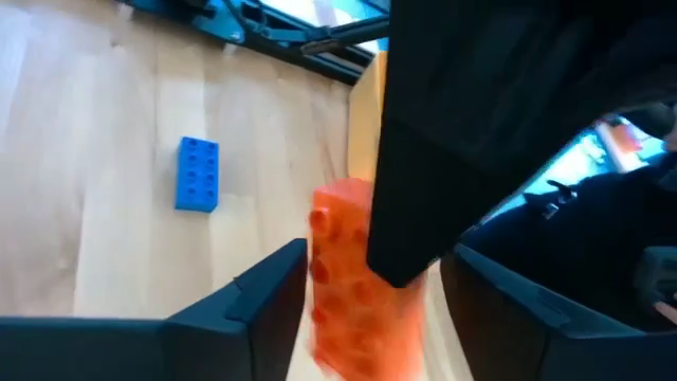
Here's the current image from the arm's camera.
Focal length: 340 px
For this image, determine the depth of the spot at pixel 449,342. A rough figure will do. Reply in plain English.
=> The camera is separated from the spot at pixel 449,342 by 45 cm.
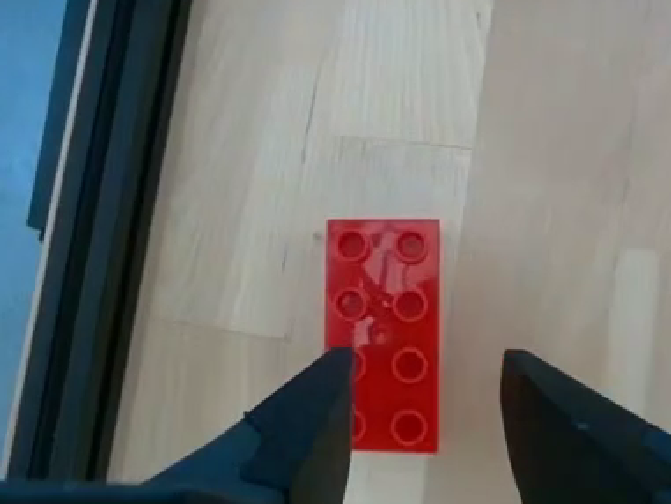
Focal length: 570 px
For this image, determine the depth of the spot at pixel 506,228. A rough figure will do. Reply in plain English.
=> The camera is separated from the spot at pixel 506,228 by 17 cm.
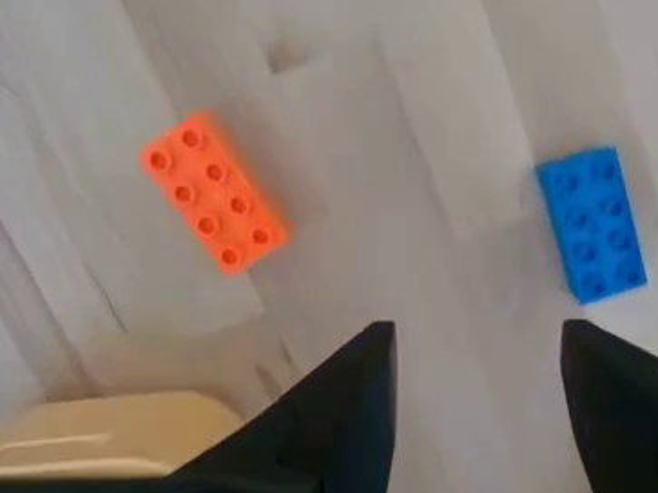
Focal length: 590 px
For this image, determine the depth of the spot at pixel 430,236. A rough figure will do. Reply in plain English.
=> The camera is separated from the spot at pixel 430,236 by 27 cm.
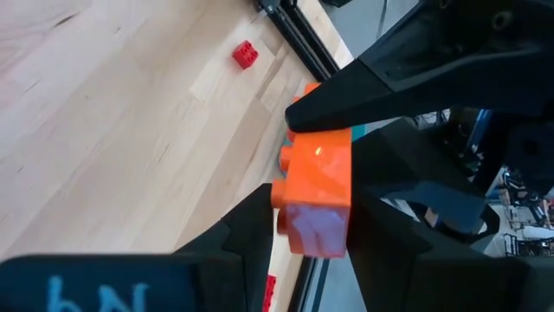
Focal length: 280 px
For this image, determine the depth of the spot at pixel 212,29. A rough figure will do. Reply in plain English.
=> The camera is separated from the spot at pixel 212,29 by 44 cm.
